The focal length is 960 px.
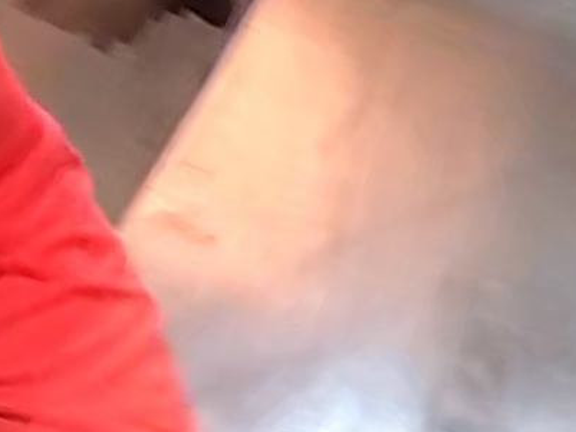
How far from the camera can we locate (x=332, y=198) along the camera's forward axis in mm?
611

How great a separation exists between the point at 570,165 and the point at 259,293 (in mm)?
213

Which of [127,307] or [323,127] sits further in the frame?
[323,127]

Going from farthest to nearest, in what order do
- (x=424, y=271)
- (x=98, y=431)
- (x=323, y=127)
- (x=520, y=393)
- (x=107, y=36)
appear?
(x=107, y=36), (x=323, y=127), (x=424, y=271), (x=520, y=393), (x=98, y=431)

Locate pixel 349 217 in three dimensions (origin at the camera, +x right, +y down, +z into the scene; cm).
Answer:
(3.9, 0.1, 60.5)

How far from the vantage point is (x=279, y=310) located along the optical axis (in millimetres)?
576

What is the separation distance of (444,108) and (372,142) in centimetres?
5.6

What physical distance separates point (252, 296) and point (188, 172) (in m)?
0.090

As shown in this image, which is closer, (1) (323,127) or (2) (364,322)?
(2) (364,322)

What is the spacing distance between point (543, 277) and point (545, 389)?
69 mm

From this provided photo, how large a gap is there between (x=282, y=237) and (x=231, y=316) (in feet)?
0.202

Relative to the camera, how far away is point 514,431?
51.2 centimetres

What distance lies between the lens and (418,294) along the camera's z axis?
569 mm

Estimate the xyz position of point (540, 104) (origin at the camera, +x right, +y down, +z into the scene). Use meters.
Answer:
(0.170, -0.075, 0.627)

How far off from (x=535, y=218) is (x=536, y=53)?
5.62 inches

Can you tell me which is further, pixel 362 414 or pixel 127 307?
pixel 362 414

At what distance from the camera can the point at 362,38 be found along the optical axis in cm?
68.8

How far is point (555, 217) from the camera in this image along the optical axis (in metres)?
0.575

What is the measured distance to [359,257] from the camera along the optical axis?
1.942ft

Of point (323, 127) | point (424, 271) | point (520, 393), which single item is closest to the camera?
point (520, 393)

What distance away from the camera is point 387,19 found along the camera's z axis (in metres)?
0.695

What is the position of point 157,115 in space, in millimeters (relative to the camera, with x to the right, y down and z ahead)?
(-205, -161, 1573)

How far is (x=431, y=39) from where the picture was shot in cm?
67.6
